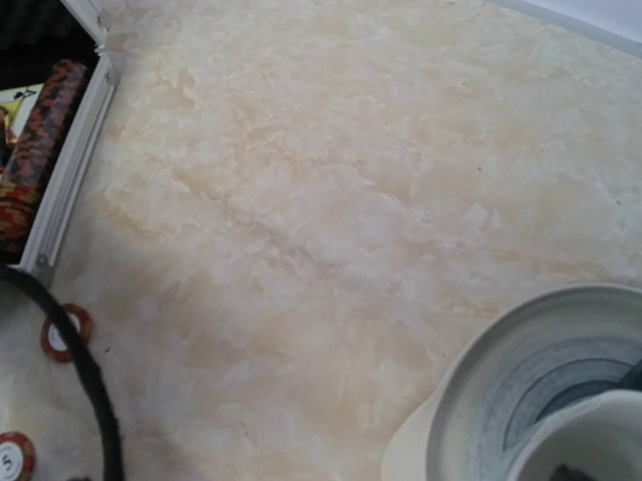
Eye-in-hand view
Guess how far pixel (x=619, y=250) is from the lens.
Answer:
29 centimeters
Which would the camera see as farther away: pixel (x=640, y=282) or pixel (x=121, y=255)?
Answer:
pixel (x=121, y=255)
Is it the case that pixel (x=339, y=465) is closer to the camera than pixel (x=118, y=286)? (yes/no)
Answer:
yes
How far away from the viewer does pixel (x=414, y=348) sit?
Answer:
28 centimeters
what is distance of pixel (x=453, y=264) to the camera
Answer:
30 centimeters
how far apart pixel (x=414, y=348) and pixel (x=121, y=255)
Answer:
21 centimeters
